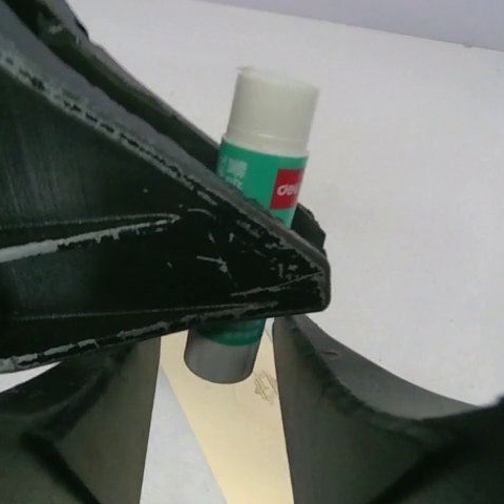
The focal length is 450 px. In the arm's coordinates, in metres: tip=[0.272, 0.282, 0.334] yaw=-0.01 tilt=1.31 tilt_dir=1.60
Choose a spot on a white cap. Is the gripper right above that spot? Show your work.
White cap: at (273, 104)
Going straight down, the gripper lands at: (216, 310)
Error right in the picture ≈ 0.022 m
Error up in the picture ≈ 0.017 m
Picture right, in the arm's axes = (cos(yaw), sin(yaw)) = (cos(-0.01), sin(-0.01)) = (1.000, -0.010)
Picture up, in the arm's axes = (-sin(yaw), cos(yaw)) = (0.010, 1.000)
Move = error right · picture right + error up · picture up = 0.022 · (1.000, -0.010) + 0.017 · (0.010, 1.000) = (0.022, 0.017) m
Goal = tip + move = (0.272, 0.282) + (0.022, 0.017) = (0.294, 0.299) m
Length of the move = √(0.022² + 0.017²) = 0.028 m
Lined up (within 0.02 m)? 0.028 ≥ 0.02, so no
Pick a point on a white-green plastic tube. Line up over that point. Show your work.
White-green plastic tube: at (264, 152)
Going straight down, the gripper lands at: (216, 310)
Error right in the picture ≈ 0.020 m
Error up in the picture ≈ 0.010 m
Picture right, in the arm's axes = (cos(yaw), sin(yaw)) = (cos(-0.01), sin(-0.01)) = (1.000, -0.010)
Picture up, in the arm's axes = (-sin(yaw), cos(yaw)) = (0.010, 1.000)
Move = error right · picture right + error up · picture up = 0.020 · (1.000, -0.010) + 0.010 · (0.010, 1.000) = (0.020, 0.010) m
Goal = tip + move = (0.272, 0.282) + (0.020, 0.010) = (0.292, 0.292) m
Length of the move = √(0.020² + 0.010²) = 0.022 m
Lined up before the move (within 0.02 m)? 0.022 ≥ 0.02, so no
